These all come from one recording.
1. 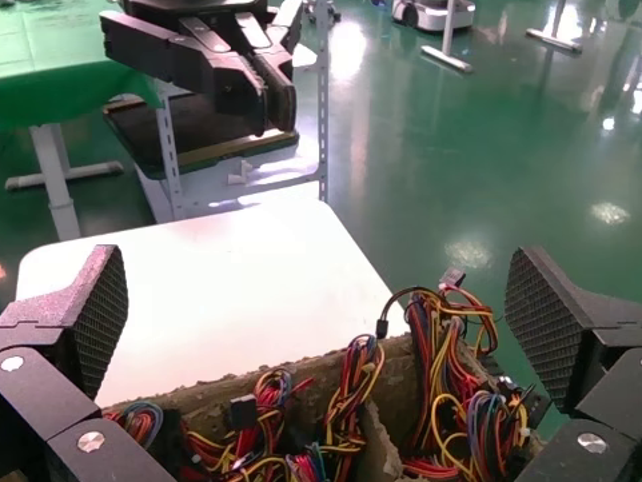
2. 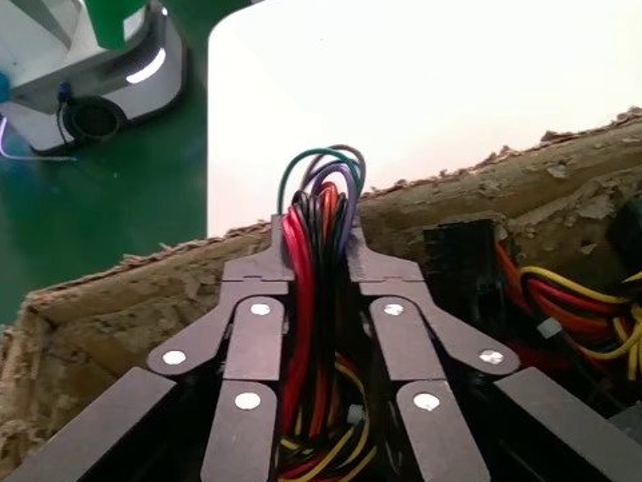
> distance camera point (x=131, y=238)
Around 5.4 ft
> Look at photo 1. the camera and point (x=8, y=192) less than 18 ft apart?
Yes
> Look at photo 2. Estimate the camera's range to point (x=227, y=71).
Around 2.4 ft
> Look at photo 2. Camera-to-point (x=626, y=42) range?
Around 1.9 ft
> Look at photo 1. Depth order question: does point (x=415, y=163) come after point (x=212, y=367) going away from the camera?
Yes
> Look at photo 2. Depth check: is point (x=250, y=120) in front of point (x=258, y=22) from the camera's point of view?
Yes
